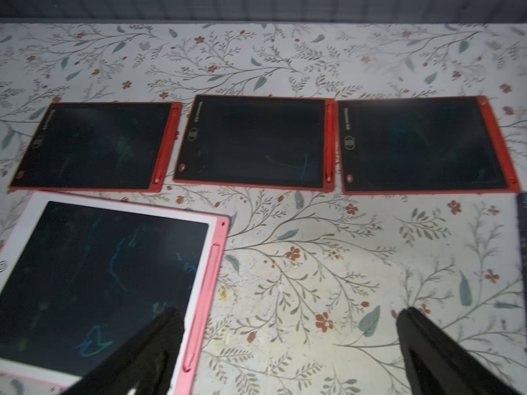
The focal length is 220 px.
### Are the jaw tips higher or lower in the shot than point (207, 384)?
The jaw tips are higher in the shot.

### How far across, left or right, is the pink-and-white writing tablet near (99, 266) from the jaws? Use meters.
Roughly 0.23 m to the left.

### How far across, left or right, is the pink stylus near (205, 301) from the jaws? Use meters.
Roughly 0.10 m to the left.

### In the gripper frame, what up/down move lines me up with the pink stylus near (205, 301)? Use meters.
The gripper should go 0.12 m down.

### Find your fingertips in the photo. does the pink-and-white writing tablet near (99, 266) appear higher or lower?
In the photo, the pink-and-white writing tablet near (99, 266) appears higher than the fingertips.

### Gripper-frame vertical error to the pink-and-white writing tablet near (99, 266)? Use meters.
The gripper should go 0.10 m down.

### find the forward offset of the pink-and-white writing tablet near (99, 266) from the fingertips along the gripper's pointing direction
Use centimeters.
Looks like 13 cm.

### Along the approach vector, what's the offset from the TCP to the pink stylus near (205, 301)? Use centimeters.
11 cm or so.

